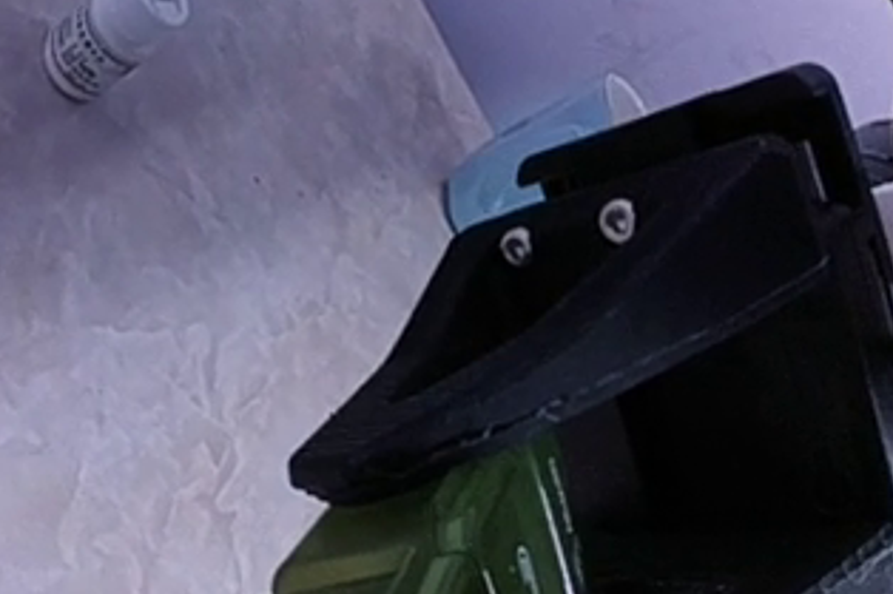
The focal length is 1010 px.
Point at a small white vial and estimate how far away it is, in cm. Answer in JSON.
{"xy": [118, 29], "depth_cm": 32.8}
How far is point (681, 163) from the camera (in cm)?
14.4
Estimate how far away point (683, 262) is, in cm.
12.6
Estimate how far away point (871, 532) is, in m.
0.134
